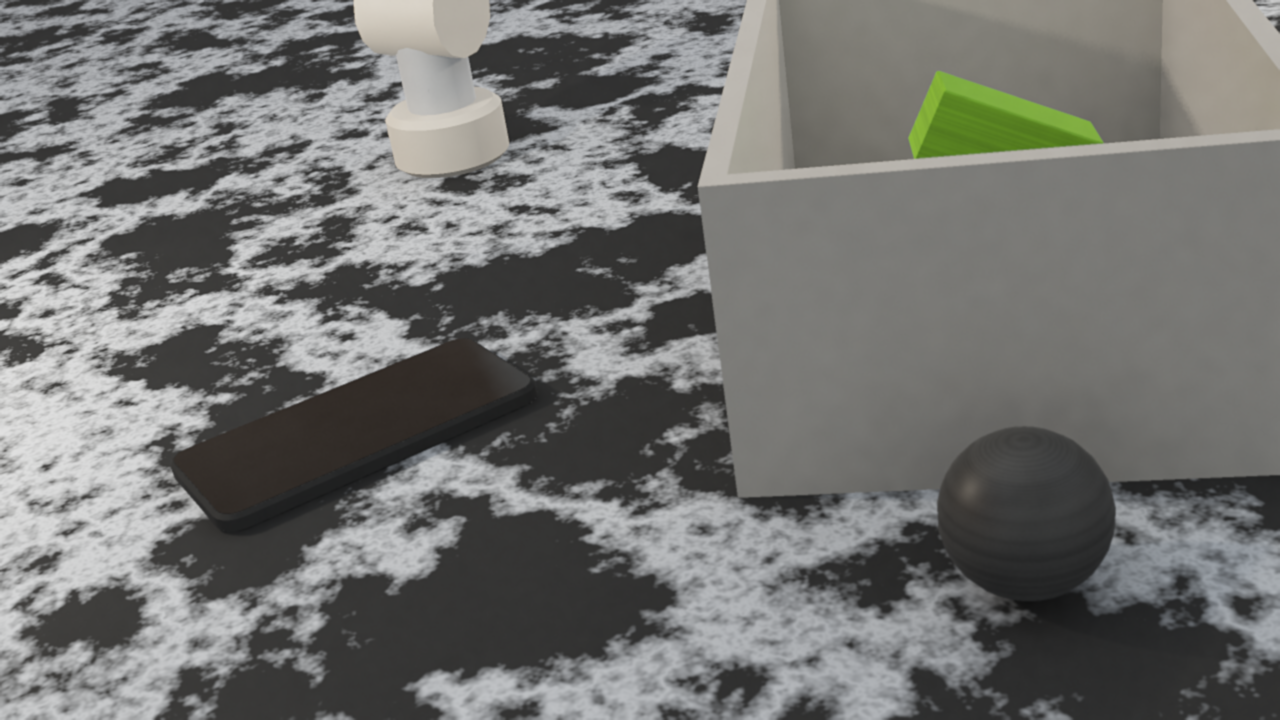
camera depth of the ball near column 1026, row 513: 0.436 m
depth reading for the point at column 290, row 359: 0.694 m
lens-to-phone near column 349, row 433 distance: 0.606 m
